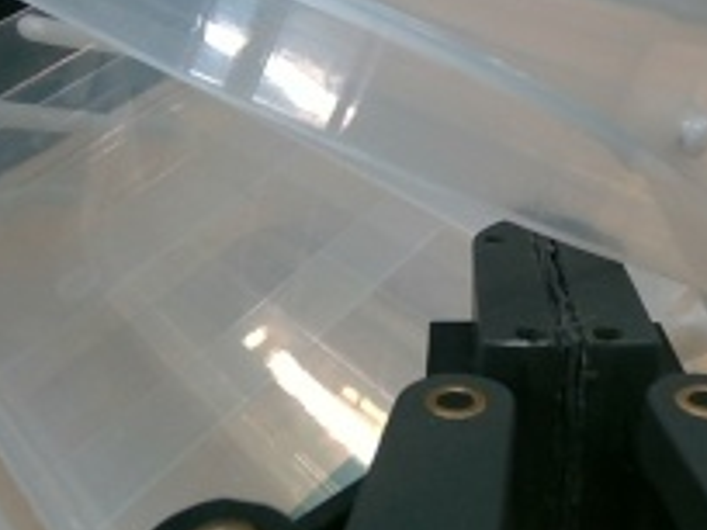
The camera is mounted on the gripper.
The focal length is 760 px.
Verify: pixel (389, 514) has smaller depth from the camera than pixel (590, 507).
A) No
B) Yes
B) Yes
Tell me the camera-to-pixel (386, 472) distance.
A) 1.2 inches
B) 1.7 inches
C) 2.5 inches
C) 2.5 inches
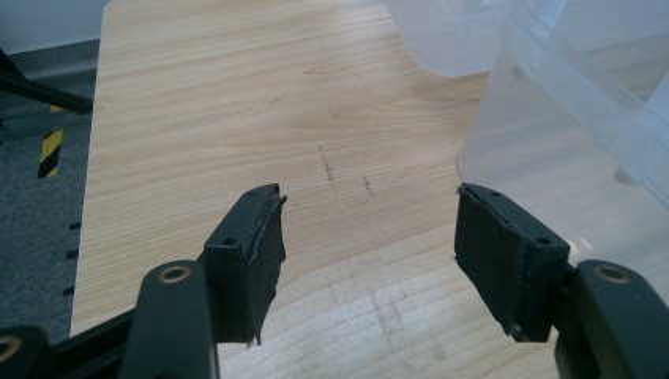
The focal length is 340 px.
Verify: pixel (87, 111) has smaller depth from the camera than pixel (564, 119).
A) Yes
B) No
B) No
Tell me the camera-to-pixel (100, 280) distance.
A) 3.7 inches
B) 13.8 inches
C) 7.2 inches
C) 7.2 inches
